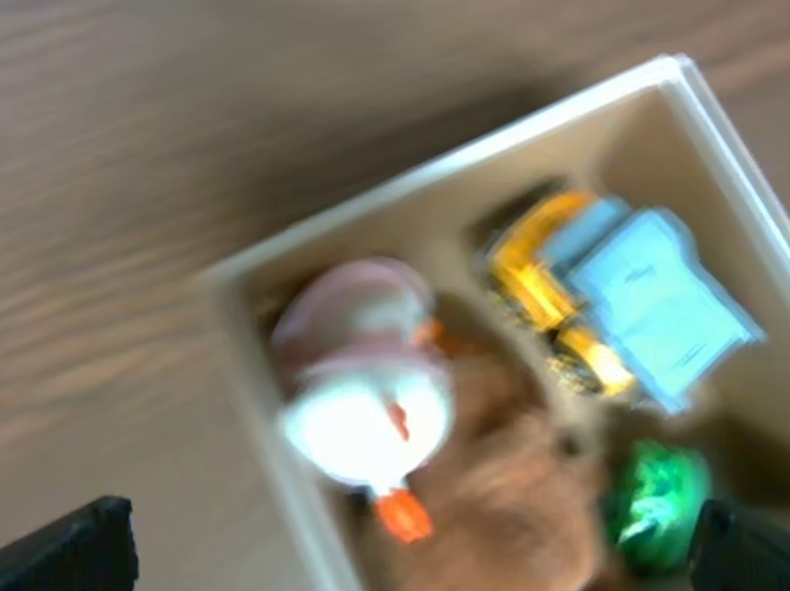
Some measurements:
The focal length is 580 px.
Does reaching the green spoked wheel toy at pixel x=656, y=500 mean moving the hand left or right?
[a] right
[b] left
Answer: [a]
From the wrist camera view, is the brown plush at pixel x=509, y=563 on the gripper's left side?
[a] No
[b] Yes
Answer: [a]
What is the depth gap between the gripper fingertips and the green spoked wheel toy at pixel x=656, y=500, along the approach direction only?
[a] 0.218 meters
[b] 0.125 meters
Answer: [b]
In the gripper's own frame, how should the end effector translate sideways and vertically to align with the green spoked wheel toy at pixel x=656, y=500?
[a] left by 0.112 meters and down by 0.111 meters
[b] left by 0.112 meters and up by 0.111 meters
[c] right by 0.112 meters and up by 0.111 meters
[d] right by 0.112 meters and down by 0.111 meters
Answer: [d]
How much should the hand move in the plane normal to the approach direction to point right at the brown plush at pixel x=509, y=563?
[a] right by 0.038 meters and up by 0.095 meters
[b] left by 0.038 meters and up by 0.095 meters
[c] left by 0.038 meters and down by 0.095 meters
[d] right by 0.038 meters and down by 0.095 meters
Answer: [d]
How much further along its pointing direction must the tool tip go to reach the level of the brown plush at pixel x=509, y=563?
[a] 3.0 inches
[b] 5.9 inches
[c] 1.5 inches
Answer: [a]
